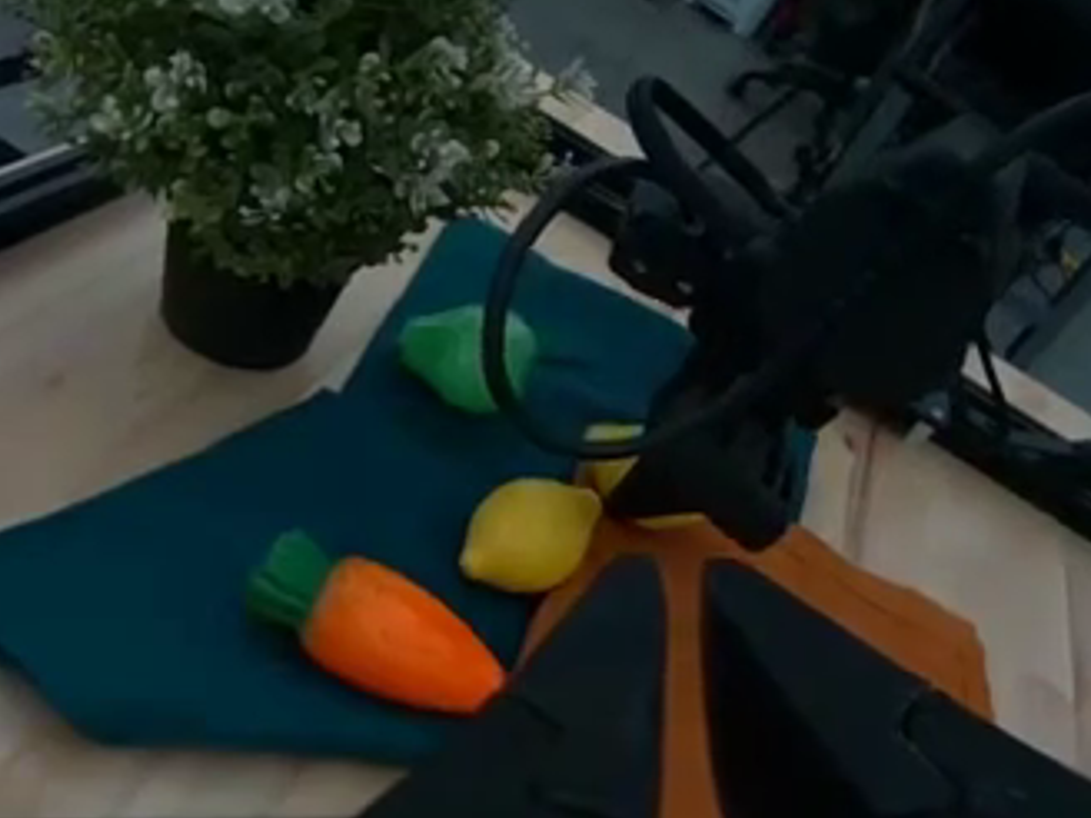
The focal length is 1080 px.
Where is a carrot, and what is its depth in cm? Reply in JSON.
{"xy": [384, 633], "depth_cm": 34.4}
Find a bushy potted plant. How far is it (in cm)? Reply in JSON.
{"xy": [294, 84], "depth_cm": 33.5}
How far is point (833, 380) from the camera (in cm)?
32.6
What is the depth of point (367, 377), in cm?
47.5
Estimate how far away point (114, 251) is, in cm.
47.5
